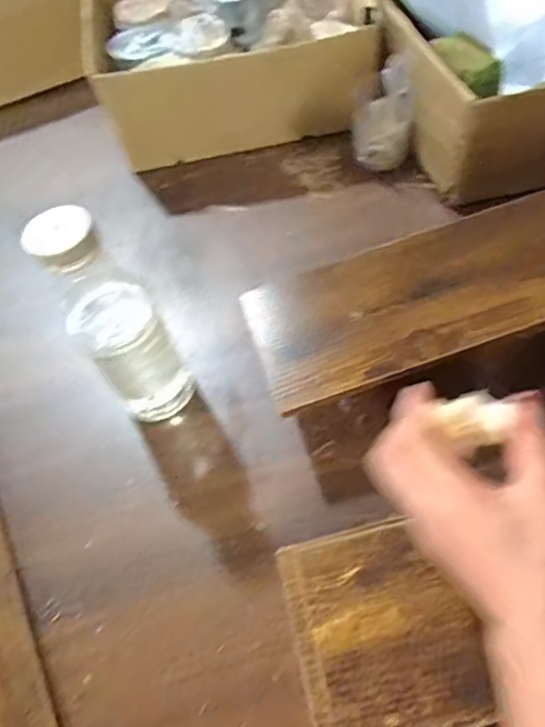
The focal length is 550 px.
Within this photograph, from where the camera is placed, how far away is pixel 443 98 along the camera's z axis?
515 mm

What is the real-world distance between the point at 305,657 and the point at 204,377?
258 mm

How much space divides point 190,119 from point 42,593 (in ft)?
1.644

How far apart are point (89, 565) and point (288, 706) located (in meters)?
0.183

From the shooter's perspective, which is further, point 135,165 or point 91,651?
point 135,165

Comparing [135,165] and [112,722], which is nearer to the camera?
[112,722]

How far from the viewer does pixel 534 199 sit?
46.4cm

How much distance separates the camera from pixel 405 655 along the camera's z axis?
331 mm

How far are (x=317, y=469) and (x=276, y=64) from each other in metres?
0.417

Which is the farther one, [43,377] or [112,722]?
[43,377]

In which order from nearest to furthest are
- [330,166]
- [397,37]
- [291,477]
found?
[291,477], [397,37], [330,166]

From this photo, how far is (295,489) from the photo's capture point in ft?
1.493

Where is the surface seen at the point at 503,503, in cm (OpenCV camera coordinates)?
(12.4, 7.5, 28.6)

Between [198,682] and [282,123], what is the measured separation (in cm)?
55.7

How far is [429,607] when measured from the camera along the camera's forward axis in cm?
34.0

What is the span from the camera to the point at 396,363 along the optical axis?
0.417 metres

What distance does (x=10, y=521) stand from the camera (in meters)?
0.455

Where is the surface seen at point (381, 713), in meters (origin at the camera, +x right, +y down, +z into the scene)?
(0.064, 0.203, 0.315)

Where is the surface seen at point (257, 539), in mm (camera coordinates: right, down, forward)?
(-11, 139, 436)

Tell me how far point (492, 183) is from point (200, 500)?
0.437 metres

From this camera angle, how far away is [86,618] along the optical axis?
0.418m

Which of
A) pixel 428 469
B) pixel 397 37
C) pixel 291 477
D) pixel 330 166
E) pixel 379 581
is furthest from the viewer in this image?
pixel 330 166

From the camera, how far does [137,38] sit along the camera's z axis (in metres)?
0.664
